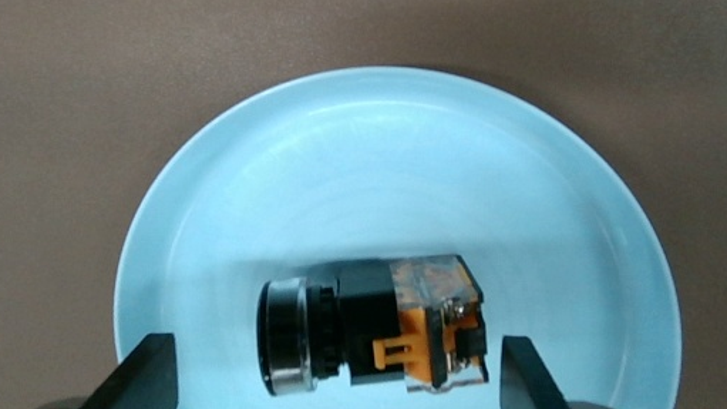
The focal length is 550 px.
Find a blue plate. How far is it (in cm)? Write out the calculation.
Position in the image: (360, 161)
Opposite edges: (117, 280), (670, 280)
Apparent size = 670 − 117 = 553 px
Real size ≈ 17.8 cm
Depth = focal length × real size / apparent size = 550 × 17.8 / 553 = 17.7 cm
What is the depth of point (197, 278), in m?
0.195
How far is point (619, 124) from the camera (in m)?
0.176
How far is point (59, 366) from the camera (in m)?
0.217
